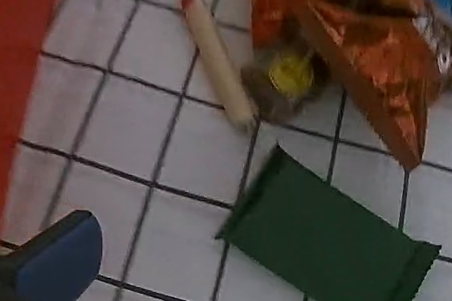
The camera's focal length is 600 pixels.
Which of the dark green packet at 293,224 or the tan stick snack at 221,75 would a right-to-left scan of the image pass over second? Answer in JSON. -> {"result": "the tan stick snack"}
If the image were rotated 90 degrees counterclockwise, would the tan stick snack at 221,75 be below or above the dark green packet at 293,224? Answer in JSON. -> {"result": "below"}
